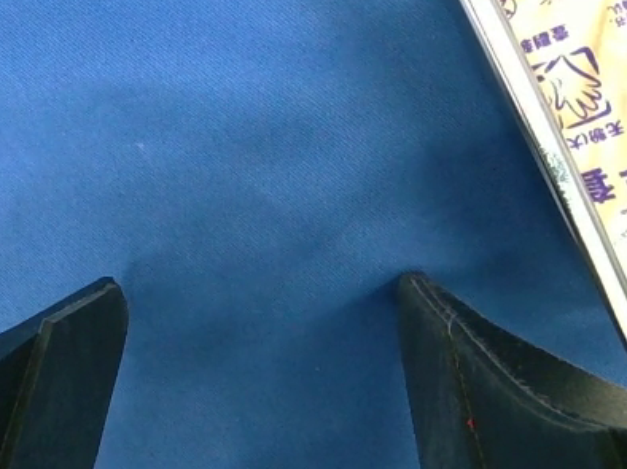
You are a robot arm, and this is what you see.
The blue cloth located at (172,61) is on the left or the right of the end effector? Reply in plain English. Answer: Aligning the TCP with the blue cloth located at (172,61) requires a shift to the left.
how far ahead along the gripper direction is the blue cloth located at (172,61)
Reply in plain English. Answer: Along the gripper's pointing direction, the blue cloth located at (172,61) lies ahead of the fingertips by 0.043 m.
